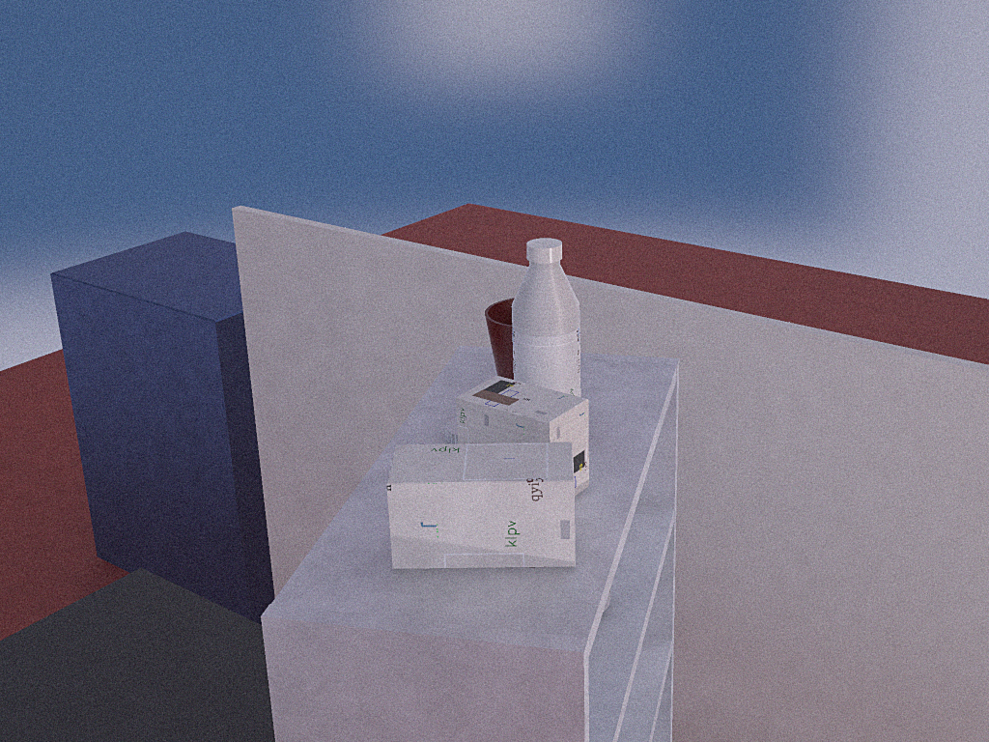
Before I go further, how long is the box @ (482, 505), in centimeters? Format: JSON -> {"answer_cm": 13.6}
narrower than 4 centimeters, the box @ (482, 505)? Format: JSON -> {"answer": false}
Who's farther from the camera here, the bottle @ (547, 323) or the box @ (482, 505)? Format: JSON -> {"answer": "bottle"}
